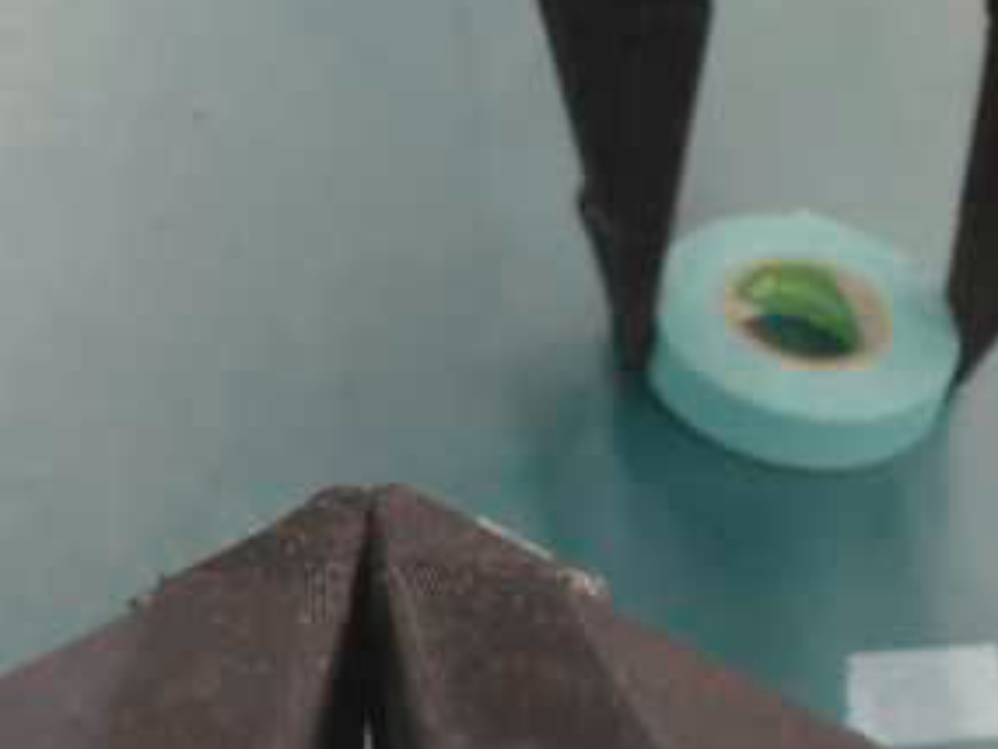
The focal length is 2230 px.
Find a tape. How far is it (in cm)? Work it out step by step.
Position in the image: (796, 393)
Edges: (662, 296), (948, 391)
Size in the image = √((948 − 662)² + (391 − 296)²) = 301 px
Real size ≈ 5.0 cm
Depth = focal length × real size ÷ size in the image = 2230 × 5.0 ÷ 301 = 37.0 cm
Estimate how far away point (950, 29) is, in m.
0.468
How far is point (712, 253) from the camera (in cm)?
38.7
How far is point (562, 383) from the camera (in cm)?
38.2
